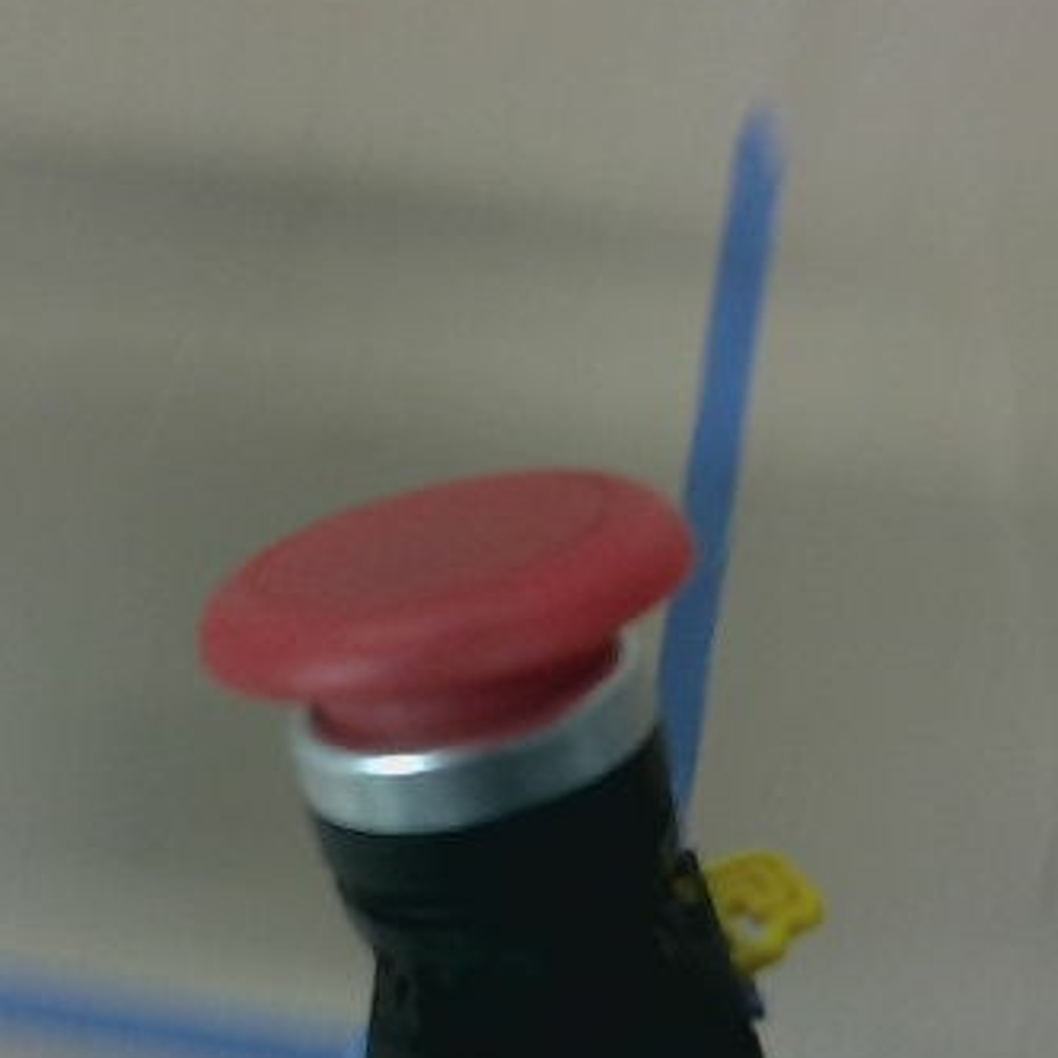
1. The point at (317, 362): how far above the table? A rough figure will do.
0 cm
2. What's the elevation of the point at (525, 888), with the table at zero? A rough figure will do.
20 cm
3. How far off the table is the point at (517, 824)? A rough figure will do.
20 cm
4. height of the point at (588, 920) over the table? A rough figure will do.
19 cm
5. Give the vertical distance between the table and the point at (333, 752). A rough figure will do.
21 cm
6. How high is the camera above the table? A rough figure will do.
32 cm
